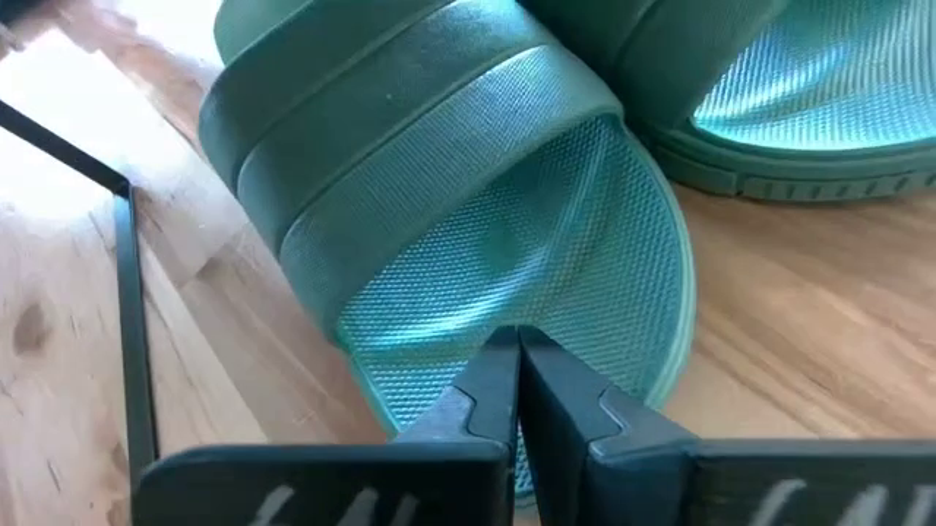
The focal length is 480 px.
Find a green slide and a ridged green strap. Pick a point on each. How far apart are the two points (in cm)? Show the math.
Green slide: at (443, 177), depth ≈ 10.9 cm
Ridged green strap: at (462, 143), depth ≈ 11.0 cm
Offset in the image plane ≈ 0.9 cm
Depth offset = 11.0 − 10.9 = 0.1 cm
Straight-line distance = √(offset in the image plane² + depth offset²) = √(0.9² + 0.1²) = 0.9 cm
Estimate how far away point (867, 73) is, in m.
0.12
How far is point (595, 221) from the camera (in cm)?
12.8
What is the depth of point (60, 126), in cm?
31.5
